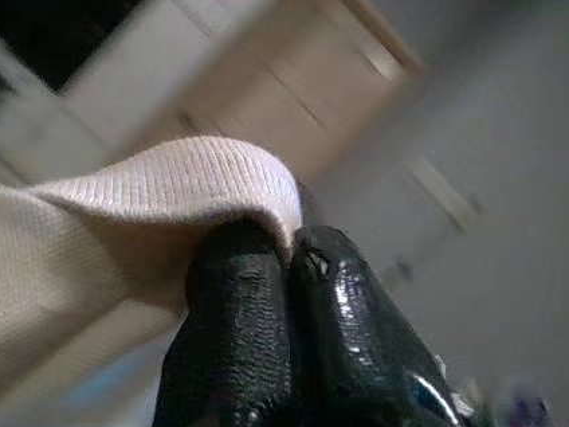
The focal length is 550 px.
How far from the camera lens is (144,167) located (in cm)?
8.8

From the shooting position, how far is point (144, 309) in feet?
0.307

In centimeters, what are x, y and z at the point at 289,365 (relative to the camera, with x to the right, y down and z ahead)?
(0.0, 1.7, 6.2)

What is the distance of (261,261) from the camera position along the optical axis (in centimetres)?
7.4

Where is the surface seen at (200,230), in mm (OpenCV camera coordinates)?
(-13, 3, 83)

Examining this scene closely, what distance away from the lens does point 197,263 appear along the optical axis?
0.076m

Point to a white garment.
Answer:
(192, 181)

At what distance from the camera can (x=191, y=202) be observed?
8.2cm

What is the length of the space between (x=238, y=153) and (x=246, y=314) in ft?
0.110

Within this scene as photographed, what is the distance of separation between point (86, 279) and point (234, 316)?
34mm

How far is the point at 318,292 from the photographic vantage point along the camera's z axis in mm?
71

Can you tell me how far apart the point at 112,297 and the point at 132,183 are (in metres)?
0.020

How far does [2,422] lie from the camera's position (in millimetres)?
89

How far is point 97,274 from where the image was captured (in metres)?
0.086

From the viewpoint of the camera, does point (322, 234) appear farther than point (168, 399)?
Yes

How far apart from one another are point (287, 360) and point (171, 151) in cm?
4.4
